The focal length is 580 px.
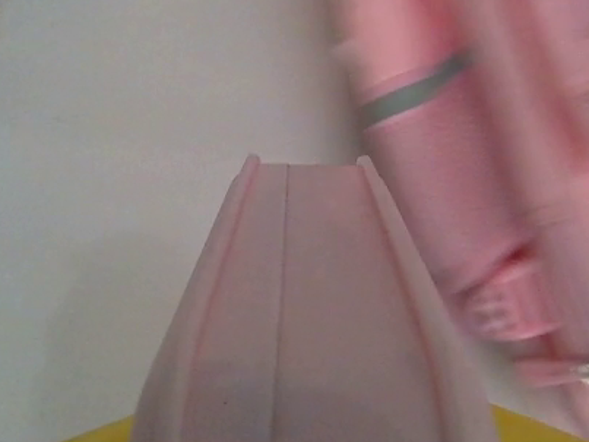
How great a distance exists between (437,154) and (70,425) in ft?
0.614

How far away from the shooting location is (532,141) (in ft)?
0.739

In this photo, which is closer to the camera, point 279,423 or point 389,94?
point 279,423

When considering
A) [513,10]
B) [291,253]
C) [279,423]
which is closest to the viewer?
[279,423]

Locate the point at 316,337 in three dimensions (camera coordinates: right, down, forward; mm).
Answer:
(3, 14, 68)

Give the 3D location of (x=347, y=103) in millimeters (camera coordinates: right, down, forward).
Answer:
(26, -58, 283)

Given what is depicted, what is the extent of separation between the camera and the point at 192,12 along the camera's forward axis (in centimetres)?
26.3

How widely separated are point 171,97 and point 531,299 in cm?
17.9

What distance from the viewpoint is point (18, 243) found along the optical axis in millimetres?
236

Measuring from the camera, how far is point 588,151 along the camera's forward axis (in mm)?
230

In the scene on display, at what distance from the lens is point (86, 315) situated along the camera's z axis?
0.243 metres

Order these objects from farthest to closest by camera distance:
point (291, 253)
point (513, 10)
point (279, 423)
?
point (513, 10) → point (291, 253) → point (279, 423)

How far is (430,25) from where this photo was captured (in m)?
0.231

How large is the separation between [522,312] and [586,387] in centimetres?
5.0

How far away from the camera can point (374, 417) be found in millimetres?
59

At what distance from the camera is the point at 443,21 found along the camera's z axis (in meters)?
0.231

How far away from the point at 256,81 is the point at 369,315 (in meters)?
0.214

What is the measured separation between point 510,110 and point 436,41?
4.1 cm

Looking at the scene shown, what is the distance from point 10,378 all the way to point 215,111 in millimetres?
141

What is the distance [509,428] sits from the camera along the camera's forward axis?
69mm

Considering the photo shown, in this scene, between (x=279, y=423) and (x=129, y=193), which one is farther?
(x=129, y=193)

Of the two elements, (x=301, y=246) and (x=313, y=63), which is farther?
(x=313, y=63)

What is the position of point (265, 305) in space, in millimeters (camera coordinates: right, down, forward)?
(-4, 10, 72)
